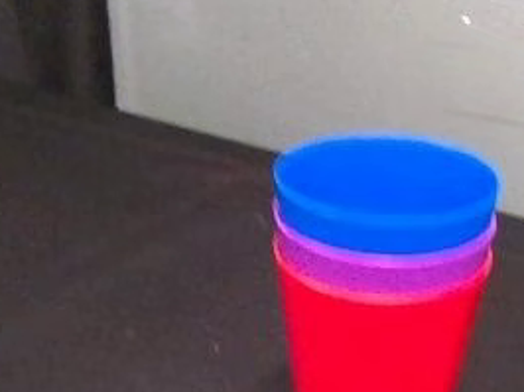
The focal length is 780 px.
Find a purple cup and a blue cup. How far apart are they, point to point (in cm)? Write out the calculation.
Purple cup: at (385, 274), depth ≈ 19.4 cm
Blue cup: at (353, 192), depth ≈ 23.6 cm
Gap in the image plane ≈ 2.5 cm
Depth gap = 23.6 − 19.4 = 4.2 cm
Total distance = √(gap in the image plane² + depth gap²) = √(2.5² + 4.2²) = 4.9 cm
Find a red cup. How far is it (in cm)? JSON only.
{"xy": [377, 359], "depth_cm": 21.0}
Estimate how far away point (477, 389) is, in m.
0.302
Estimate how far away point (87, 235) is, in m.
0.408
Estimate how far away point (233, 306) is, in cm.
35.1
